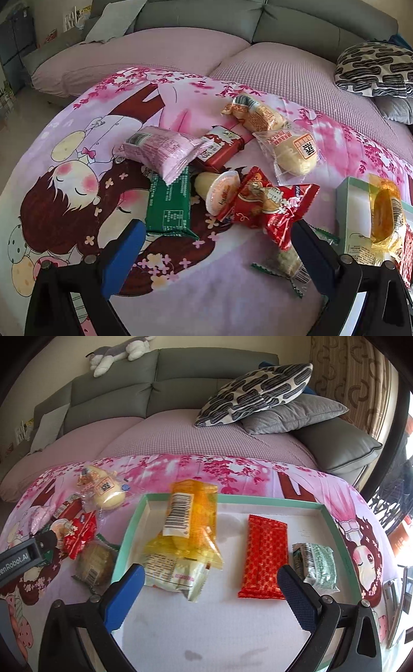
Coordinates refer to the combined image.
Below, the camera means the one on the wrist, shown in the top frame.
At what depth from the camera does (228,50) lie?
0.577 m

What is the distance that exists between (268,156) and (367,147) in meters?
0.253

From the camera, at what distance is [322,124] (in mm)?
278

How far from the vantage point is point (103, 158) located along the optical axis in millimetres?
216

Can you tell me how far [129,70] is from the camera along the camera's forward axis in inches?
15.09

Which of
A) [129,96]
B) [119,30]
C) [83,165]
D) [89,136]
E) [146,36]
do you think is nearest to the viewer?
[83,165]

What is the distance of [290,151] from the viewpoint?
0.594 ft

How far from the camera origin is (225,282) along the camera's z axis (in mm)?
144

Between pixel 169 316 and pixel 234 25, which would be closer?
pixel 169 316

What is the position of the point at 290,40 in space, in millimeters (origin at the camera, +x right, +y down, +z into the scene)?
(385, -608, 626)

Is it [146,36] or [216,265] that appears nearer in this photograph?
[216,265]

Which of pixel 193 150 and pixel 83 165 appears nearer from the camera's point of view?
pixel 193 150

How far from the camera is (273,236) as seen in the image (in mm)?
137

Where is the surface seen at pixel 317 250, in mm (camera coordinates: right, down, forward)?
(55, 41, 70)

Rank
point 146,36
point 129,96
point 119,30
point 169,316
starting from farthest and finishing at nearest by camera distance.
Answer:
1. point 119,30
2. point 146,36
3. point 129,96
4. point 169,316

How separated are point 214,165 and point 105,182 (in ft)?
0.464

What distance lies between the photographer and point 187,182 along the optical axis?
0.598ft

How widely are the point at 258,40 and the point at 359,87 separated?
0.588 metres

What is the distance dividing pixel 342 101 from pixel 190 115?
379 mm

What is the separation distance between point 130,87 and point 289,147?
316 millimetres

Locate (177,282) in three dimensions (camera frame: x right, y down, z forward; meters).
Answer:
(-0.029, 0.108, 0.144)

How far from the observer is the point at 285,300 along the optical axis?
0.421 ft

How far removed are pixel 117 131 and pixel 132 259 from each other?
207 mm
